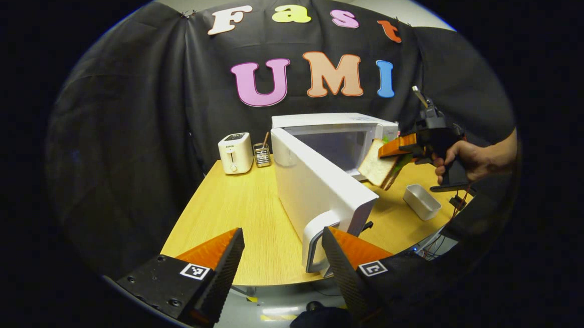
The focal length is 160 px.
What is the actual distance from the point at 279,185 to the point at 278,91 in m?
0.59

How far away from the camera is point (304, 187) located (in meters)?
0.22

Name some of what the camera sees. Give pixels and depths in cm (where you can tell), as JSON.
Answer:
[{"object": "sandwich", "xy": [378, 168]}, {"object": "tray", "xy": [422, 202]}, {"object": "microwave", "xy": [341, 138], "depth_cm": 57.7}]

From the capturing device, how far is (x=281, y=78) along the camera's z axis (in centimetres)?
69.9

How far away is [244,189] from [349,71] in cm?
84.8

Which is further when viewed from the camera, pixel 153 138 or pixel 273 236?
pixel 153 138

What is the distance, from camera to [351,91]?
2.503 feet

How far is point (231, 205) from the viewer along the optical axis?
0.45 metres

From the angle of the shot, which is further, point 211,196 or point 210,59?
point 210,59

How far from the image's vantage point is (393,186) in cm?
50.1

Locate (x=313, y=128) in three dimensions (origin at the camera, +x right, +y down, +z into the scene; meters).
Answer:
(0.056, -0.105, 0.411)

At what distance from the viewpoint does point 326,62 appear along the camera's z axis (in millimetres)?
668

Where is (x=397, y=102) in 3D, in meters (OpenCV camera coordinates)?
(0.689, -0.443, 0.798)

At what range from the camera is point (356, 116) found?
1.761 ft

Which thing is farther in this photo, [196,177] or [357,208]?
[196,177]

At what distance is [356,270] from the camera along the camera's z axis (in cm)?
7.0

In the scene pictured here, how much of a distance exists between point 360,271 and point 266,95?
0.83 m

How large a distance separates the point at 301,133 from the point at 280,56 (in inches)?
22.74
